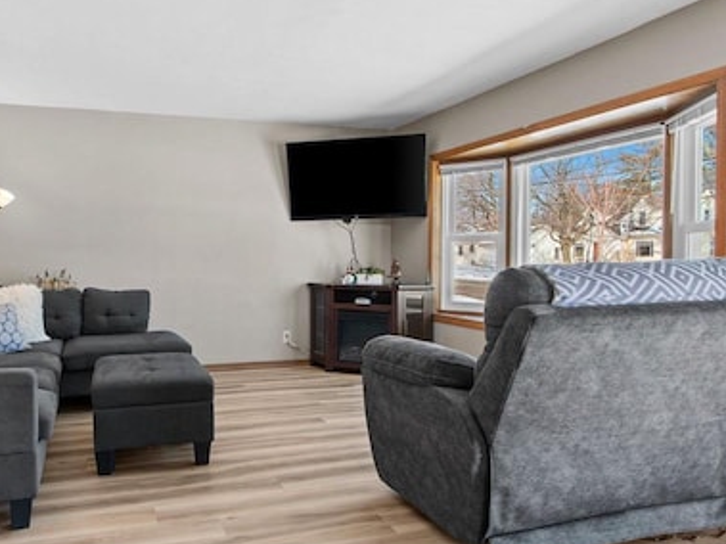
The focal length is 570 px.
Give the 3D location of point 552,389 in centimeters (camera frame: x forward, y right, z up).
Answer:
(194, 58, -36)

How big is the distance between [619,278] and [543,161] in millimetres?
3015

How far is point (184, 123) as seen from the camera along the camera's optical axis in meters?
5.21

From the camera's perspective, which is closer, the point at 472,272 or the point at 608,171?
the point at 608,171

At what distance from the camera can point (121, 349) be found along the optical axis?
383cm

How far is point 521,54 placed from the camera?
396 cm

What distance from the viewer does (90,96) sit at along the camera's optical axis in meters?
4.41

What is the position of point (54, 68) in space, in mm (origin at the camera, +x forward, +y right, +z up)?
(3668, -2167, 1438)

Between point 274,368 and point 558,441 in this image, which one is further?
point 274,368

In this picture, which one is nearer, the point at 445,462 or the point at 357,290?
the point at 445,462

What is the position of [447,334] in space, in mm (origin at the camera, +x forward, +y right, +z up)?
(5415, 722, -552)

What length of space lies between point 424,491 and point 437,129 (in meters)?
3.91

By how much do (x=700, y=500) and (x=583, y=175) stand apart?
8.79 ft

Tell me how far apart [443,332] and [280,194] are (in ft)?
6.69

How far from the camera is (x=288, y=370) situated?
5.44 meters

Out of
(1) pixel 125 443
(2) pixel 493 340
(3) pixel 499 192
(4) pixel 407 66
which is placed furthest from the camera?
(3) pixel 499 192

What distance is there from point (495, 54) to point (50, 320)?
377 centimetres

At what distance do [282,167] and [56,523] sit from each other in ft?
13.3

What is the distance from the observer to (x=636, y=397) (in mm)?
2102

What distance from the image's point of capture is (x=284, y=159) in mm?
5682

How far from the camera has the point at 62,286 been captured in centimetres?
461

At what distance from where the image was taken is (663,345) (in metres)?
2.04

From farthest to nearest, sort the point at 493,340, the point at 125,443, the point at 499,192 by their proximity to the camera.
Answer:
the point at 499,192
the point at 125,443
the point at 493,340
